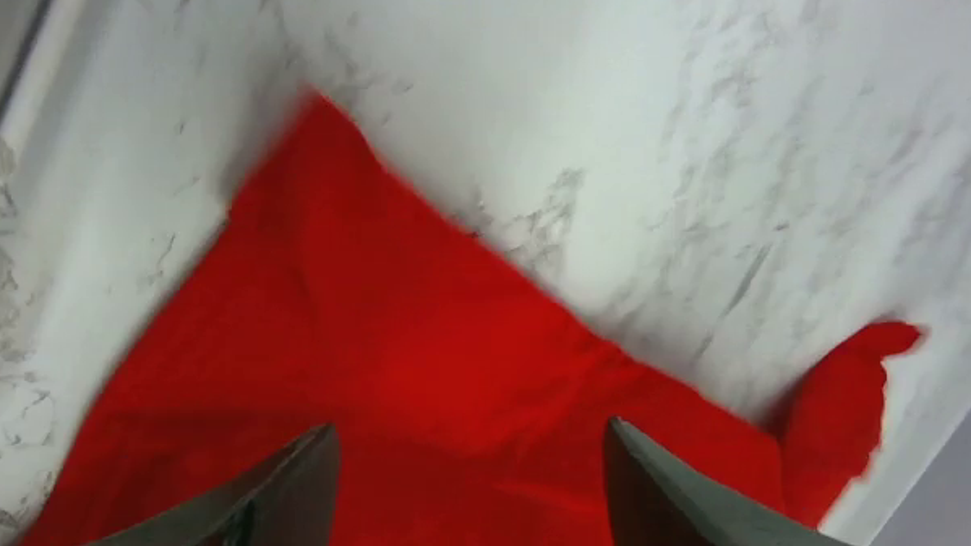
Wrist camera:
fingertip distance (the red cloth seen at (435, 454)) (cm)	13.7
